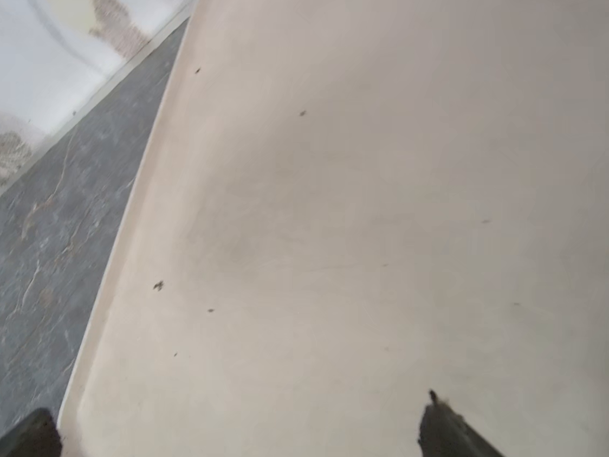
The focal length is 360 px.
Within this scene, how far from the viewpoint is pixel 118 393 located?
22.7cm

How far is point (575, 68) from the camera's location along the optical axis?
183mm

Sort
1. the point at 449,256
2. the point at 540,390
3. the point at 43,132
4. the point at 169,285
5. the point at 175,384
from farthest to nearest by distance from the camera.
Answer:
the point at 43,132 > the point at 169,285 > the point at 175,384 > the point at 449,256 > the point at 540,390

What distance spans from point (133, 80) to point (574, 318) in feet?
1.096

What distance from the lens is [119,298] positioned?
0.246 meters

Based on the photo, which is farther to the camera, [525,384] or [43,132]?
[43,132]

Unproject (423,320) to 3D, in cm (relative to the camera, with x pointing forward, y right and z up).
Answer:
(17.9, 5.2, -3.8)

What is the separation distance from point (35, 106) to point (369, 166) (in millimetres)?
358

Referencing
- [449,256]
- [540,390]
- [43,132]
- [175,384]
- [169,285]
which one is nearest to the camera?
[540,390]

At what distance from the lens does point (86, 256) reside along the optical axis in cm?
27.5

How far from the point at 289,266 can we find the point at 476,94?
0.122 metres

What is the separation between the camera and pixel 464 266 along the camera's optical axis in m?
0.179

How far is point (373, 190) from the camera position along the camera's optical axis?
0.663ft

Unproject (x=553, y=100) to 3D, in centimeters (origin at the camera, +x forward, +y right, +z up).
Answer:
(18.3, 10.6, 5.3)

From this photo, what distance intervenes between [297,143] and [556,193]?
124 millimetres

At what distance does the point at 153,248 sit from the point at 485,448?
21.9 centimetres

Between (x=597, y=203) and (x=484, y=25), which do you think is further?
(x=484, y=25)

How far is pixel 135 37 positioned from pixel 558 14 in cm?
32.7

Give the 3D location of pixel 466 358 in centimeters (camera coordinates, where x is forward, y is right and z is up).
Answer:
(17.1, 6.5, -5.1)

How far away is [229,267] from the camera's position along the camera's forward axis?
8.77 inches

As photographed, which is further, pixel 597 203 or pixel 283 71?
pixel 283 71

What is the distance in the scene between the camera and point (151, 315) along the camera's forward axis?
0.764ft

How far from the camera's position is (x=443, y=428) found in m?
0.093
